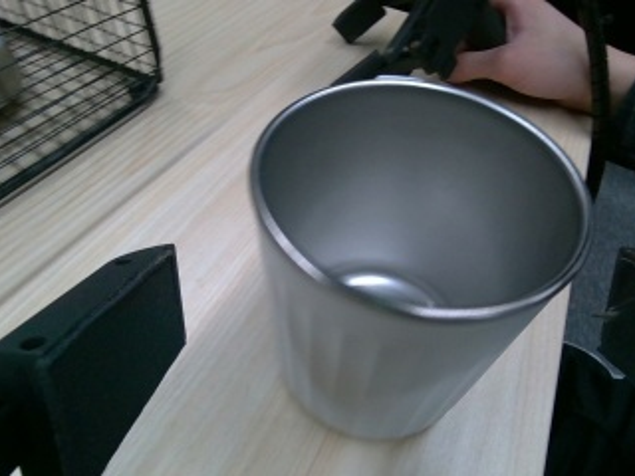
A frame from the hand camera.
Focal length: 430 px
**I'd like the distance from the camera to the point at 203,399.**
It's 0.174 meters away.

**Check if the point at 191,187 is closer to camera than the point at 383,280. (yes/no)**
no

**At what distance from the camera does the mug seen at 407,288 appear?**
About 0.190 meters from the camera.

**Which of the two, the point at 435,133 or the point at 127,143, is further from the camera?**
The point at 127,143, it's more distant.

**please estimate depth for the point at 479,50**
Maybe 0.309 meters.

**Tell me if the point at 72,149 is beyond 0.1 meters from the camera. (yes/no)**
yes

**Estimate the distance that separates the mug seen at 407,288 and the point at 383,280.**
My estimate is 0.011 meters.

